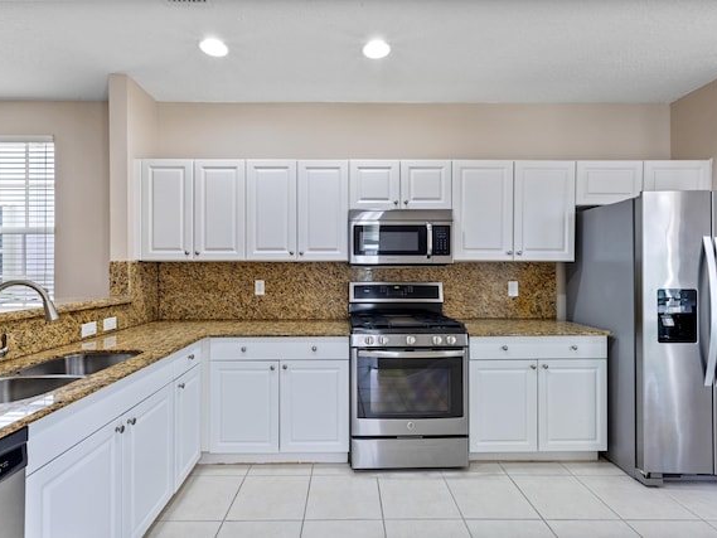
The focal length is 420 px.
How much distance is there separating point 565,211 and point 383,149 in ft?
4.76

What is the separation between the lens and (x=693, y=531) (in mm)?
2184

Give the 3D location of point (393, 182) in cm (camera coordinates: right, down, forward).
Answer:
(26, -63, 311)

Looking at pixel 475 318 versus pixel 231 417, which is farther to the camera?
pixel 475 318

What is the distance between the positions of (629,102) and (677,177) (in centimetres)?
75

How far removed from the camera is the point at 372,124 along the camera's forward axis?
3.44 meters

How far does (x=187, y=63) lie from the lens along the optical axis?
9.08 feet

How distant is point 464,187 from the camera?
10.3ft

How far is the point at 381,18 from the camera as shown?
229cm

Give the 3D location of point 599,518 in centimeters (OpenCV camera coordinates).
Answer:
(127, 131, 228)

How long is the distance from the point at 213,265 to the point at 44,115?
5.91 ft

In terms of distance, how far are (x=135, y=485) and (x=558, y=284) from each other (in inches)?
126

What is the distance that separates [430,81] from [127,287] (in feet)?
8.53

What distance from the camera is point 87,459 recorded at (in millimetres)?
1502

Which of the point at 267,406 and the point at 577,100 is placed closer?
the point at 267,406

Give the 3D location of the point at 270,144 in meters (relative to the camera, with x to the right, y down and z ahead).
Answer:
(-0.71, -1.01, 3.41)

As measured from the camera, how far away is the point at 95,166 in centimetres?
334

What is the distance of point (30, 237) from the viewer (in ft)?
10.9

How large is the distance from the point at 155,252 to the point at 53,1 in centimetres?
155

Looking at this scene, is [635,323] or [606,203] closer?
[635,323]

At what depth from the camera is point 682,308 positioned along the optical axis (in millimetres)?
2572
